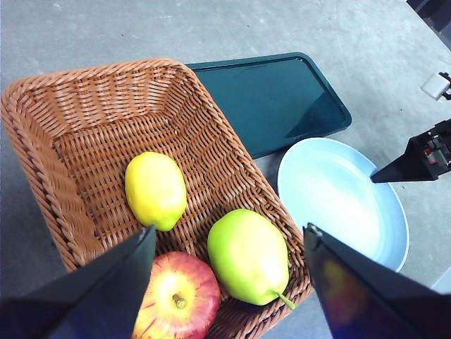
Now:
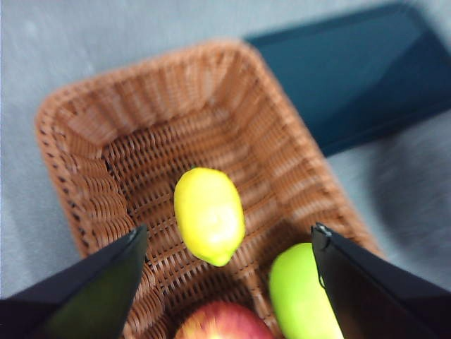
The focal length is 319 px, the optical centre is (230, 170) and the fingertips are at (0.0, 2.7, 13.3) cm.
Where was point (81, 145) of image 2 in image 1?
[37, 131]
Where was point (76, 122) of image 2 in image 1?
[34, 110]
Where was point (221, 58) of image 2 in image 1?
[165, 71]
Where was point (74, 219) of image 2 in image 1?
[40, 191]
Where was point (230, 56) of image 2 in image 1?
[173, 70]
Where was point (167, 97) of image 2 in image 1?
[116, 100]
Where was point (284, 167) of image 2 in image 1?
[216, 159]
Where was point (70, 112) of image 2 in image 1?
[31, 100]
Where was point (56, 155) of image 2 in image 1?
[21, 131]
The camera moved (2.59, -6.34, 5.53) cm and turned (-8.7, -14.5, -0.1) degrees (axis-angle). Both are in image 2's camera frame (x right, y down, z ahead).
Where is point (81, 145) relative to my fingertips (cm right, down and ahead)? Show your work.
Same point in image 1: (37, 131)
Lens distortion: small
With the camera's turn undone = (37, 131) rotated by (8.7, 14.5, 0.1) degrees = (131, 87)
Parallax in y = 87 − 145 = -58 px
Pixels from centre = 87 − 170 = -83 px
Depth = (focal length × move down − pixels from centre × move ahead) / parallax = (319 × (-6.34) − (-83) × 5.53) / (-58) = (-2022.46 − (-458.99)) / (-58) = -1563.47 / (-58) = 27.0 cm
Right of the camera = (x − centre x) × depth / focal length = (81 − 230) × 27.0 / 319 = -12.6 cm
Down from the camera = (y − centre y) × depth / focal length = (145 − 170) × 27.0 / 319 = -2.1 cm
Offset = (right, down, depth) − fingertips = (-12.6, -2.1, 27.0) − (0.0, 2.7, 13.3) = (-12.6, -4.8, 13.7) cm
Between the fingers? no
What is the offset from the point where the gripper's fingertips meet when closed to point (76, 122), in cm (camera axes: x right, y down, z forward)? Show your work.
Same point in image 1: (34, 110)
Lens distortion: small
With the camera's turn undone = (34, 110) rotated by (8.7, 14.5, 0.1) degrees = (127, 67)
Parallax in y = 67 − 122 = -55 px
Pixels from centre = 67 − 170 = -103 px
Depth = (focal length × move down − pixels from centre × move ahead) / parallax = (319 × (-6.34) − (-103) × 5.53) / (-55) = (-2022.46 − (-569.59)) / (-55) = -1452.87 / (-55) = 26.4 cm
Right of the camera = (x − centre x) × depth / focal length = (76 − 230) × 26.4 / 319 = -12.7 cm
Down from the camera = (y − centre y) × depth / focal length = (122 − 170) × 26.4 / 319 = -4.0 cm
Offset = (right, down, depth) − fingertips = (-12.7, -4.0, 26.4) − (0.0, 2.7, 13.3) = (-12.7, -6.7, 13.1) cm
Between the fingers? no
